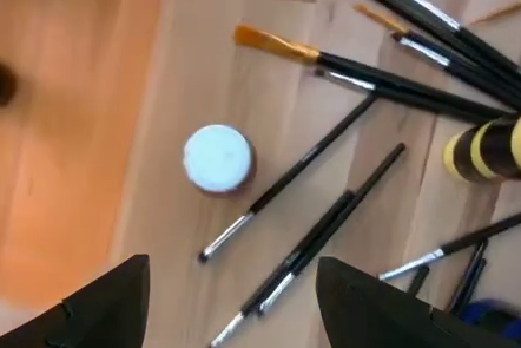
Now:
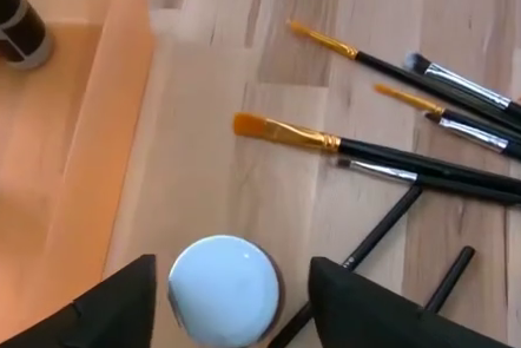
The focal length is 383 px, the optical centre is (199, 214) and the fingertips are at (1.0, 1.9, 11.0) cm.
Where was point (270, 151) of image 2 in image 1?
[262, 59]
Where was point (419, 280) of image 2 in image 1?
[363, 165]
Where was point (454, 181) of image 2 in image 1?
[402, 92]
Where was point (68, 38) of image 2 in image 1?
out of view
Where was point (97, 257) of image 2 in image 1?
[124, 142]
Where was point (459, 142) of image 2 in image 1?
[413, 59]
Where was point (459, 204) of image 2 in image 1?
[402, 110]
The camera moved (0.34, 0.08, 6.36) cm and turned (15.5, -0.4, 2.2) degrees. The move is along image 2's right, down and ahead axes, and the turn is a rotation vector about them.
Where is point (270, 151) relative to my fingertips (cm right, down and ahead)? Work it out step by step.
In image 1: (262, 59)
Lens distortion: small
Without the rotation = (262, 59) rotated by (-15.5, 0.4, -2.2) degrees = (257, 168)
Shift in y = 168 - 151 = 17 px
Pixels from centre = 168 - 214 = -46 px
Depth = (focal length * move down - pixels from centre * move ahead) / shift = (383 * 0.08 - (-46) * 6.36) / 17 = (30.64 - (-292.56)) / 17 = 323.2 / 17 = 19.0 cm
Right of the camera = (x - centre x) * depth / focal length = (270 - 199) * 19.0 / 383 = 3.5 cm
Down from the camera = (y - centre y) * depth / focal length = (151 - 214) * 19.0 / 383 = -3.1 cm
From the fingertips = (right, down, depth) - fingertips = (3.5, -3.1, 19.0) - (1.0, 1.9, 11.0) = (2.5, -5.0, 8.0) cm
Between the fingers? no
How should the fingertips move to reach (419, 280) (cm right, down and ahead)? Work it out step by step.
In image 1: (363, 165)
Lens distortion: small
Without the rotation = (363, 165) rotated by (-15.5, 0.4, -2.2) degrees = (366, 263)
Shift in x = 366 - 419 = -53 px
Pixels from centre = 366 - 199 = 167 px
Depth = (focal length * move right - pixels from centre * move ahead) / shift = (383 * 0.34 - 167 * 6.36) / (-53) = (130.22 - 1062.12) / (-53) = -931.9 / (-53) = 17.6 cm
Right of the camera = (x - centre x) * depth / focal length = (419 - 199) * 17.6 / 383 = 10.1 cm
Down from the camera = (y - centre y) * depth / focal length = (280 - 214) * 17.6 / 383 = 3.0 cm
From the fingertips = (right, down, depth) - fingertips = (10.1, 3.0, 17.6) - (1.0, 1.9, 11.0) = (9.1, 1.1, 6.6) cm
Between the fingers? no
